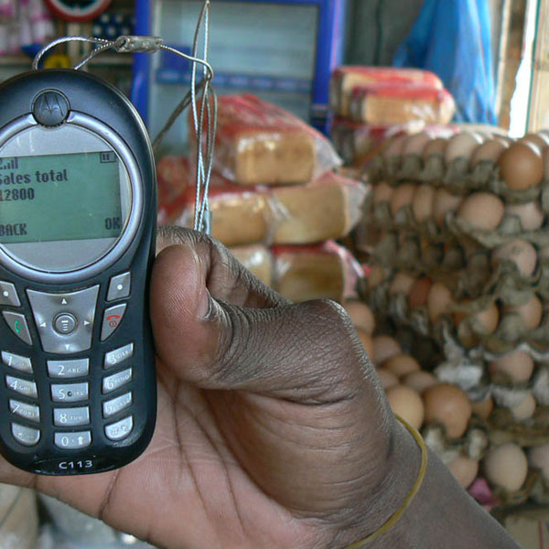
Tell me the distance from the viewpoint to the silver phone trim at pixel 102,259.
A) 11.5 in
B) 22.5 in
A)
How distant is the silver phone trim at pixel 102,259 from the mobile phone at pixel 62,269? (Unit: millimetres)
10 mm.
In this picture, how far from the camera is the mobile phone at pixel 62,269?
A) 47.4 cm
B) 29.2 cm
B)
